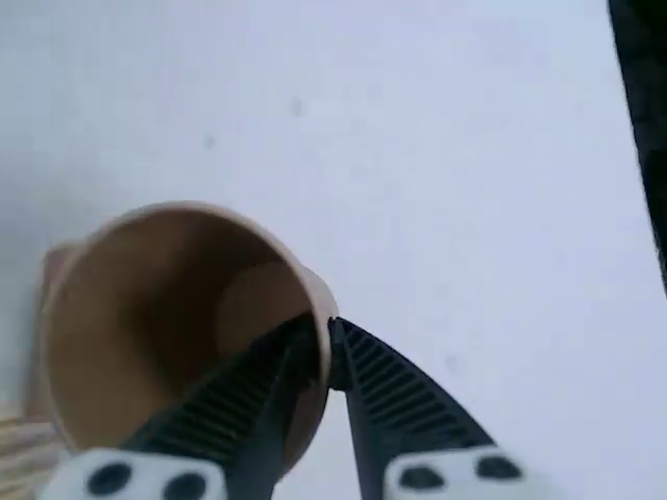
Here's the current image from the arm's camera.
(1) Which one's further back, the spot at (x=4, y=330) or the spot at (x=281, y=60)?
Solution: The spot at (x=281, y=60)
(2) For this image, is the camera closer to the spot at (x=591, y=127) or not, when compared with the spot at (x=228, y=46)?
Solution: No
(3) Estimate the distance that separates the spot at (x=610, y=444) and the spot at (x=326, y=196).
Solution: 289 millimetres
